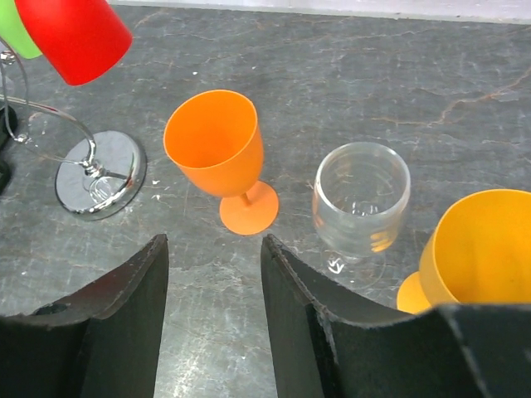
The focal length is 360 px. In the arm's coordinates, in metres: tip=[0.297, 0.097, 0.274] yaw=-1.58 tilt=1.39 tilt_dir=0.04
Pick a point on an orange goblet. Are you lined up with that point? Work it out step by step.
Orange goblet: pixel (213, 147)
Where the gripper would land if lowered straight down: (286, 332)
Gap right in the picture ≈ -0.047 m
Gap up in the picture ≈ 0.166 m
Picture right, in the arm's axes = (cos(yaw), sin(yaw)) = (cos(-1.58), sin(-1.58)) = (-0.009, -1.000)
Picture up, in the arm's axes = (-sin(yaw), cos(yaw)) = (1.000, -0.009)
Move = gap right · picture right + gap up · picture up = -0.047 · (-0.009, -1.000) + 0.166 · (1.000, -0.009) = (0.166, 0.046) m
New position = tip + move = (0.297, 0.097) + (0.166, 0.046) = (0.463, 0.143) m
Length of the move = √(0.166² + 0.046²) = 0.172 m
Lined up (within 0.02 m)? 0.172 ≥ 0.02, so no
